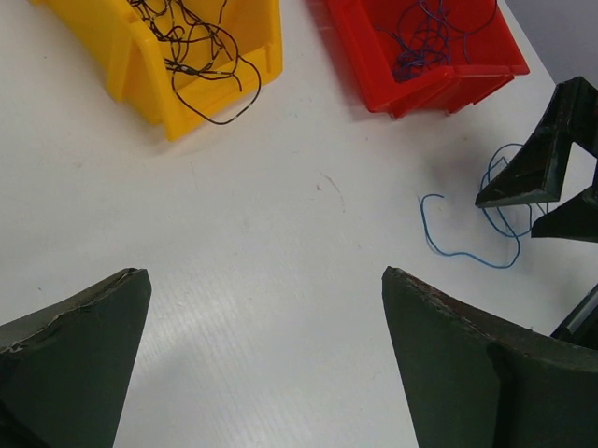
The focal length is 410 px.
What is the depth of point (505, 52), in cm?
40.5
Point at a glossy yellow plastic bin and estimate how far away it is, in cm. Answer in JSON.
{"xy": [104, 21], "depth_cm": 24.0}
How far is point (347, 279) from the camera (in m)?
0.320
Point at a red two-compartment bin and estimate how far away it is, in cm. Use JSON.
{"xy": [453, 84], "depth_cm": 35.3}
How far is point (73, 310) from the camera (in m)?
0.099
